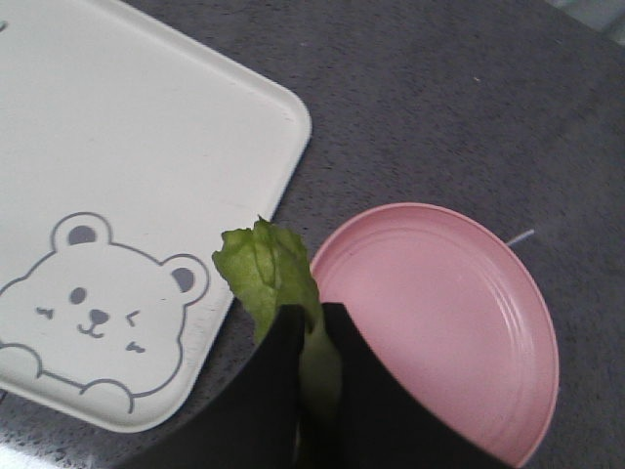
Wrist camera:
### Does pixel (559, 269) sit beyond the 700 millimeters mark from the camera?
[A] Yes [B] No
B

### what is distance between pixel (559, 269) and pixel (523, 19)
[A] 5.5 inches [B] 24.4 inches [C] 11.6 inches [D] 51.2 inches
C

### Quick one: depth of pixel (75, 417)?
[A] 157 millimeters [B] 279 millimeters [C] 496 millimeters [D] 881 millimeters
B

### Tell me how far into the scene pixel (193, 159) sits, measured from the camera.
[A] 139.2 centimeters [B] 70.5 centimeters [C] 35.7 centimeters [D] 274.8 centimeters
C

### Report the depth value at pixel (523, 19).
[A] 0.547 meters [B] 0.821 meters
A

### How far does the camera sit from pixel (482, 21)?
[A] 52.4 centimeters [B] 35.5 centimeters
A

